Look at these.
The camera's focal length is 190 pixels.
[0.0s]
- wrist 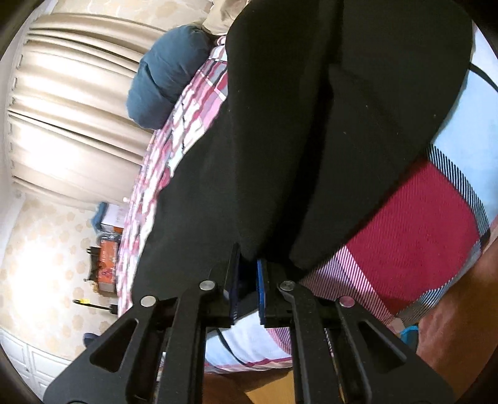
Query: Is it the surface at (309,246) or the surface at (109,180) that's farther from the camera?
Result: the surface at (109,180)
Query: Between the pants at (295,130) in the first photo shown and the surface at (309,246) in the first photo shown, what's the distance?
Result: ~7.0 cm
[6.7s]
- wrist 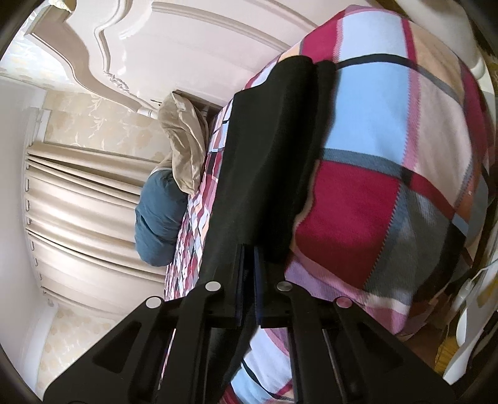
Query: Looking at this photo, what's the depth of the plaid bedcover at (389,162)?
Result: ~7.5 cm
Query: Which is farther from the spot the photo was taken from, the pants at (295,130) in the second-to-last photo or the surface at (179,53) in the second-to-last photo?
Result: the surface at (179,53) in the second-to-last photo
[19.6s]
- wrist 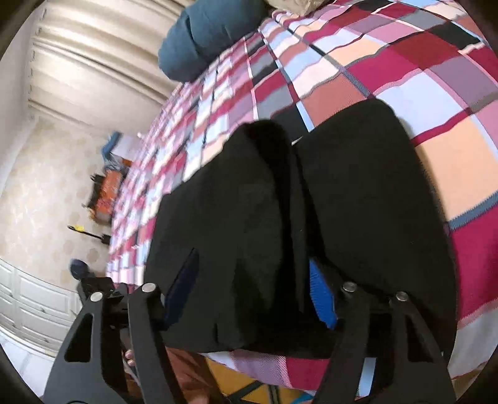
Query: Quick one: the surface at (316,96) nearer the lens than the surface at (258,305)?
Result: no
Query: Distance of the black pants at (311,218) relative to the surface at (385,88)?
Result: ~13.7 cm
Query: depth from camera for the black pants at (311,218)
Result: ~12.8 cm
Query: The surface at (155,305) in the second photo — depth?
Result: ~6.3 cm
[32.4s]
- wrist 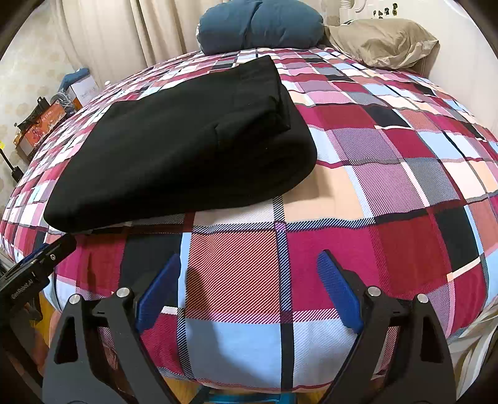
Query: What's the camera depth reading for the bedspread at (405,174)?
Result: ~12.8 cm
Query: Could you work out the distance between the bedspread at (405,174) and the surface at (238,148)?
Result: ~14.5 cm
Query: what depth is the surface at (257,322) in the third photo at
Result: ~12.2 cm
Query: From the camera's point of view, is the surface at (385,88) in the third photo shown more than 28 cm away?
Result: no
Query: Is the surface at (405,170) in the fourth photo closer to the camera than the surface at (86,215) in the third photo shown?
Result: yes
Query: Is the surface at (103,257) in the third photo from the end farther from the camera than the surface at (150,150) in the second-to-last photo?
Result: yes
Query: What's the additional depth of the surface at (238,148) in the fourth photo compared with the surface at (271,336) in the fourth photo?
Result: ~2.7 cm
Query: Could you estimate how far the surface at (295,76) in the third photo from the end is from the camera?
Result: ~12.1 cm
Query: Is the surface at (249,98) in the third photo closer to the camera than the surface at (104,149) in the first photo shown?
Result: yes
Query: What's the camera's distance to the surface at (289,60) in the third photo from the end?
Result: ~13.0 cm
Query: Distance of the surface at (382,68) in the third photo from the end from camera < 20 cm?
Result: yes
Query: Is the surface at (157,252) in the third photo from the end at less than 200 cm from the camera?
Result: yes
